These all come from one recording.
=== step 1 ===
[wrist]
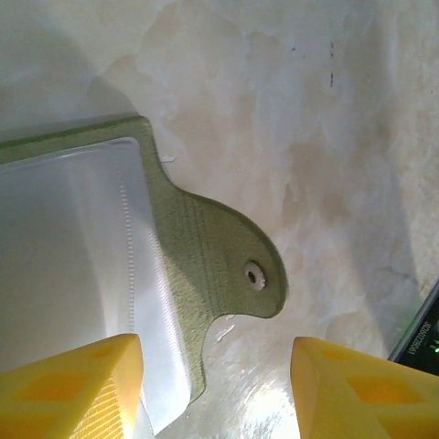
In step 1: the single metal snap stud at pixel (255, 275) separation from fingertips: 3 centimetres
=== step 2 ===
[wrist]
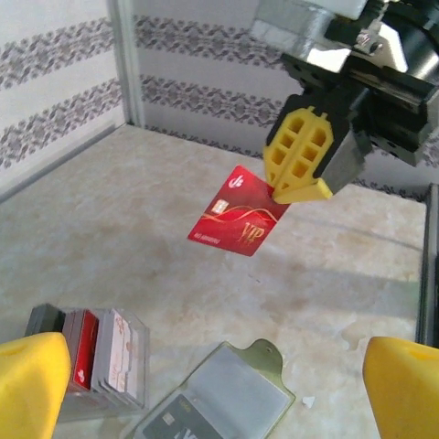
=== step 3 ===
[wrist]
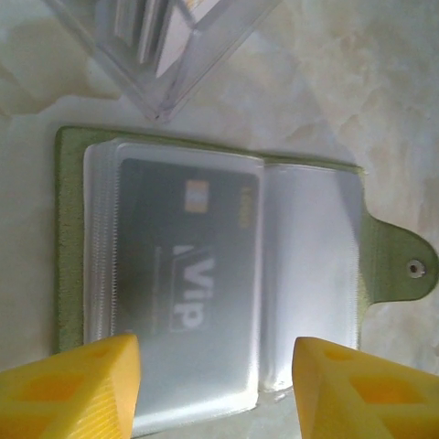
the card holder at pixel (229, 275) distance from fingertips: 4 centimetres
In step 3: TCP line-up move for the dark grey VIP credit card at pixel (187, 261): 1 centimetre left, then 0 centimetres up
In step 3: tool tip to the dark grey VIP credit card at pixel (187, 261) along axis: 4 centimetres
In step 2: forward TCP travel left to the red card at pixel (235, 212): 14 centimetres
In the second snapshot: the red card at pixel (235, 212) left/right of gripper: right
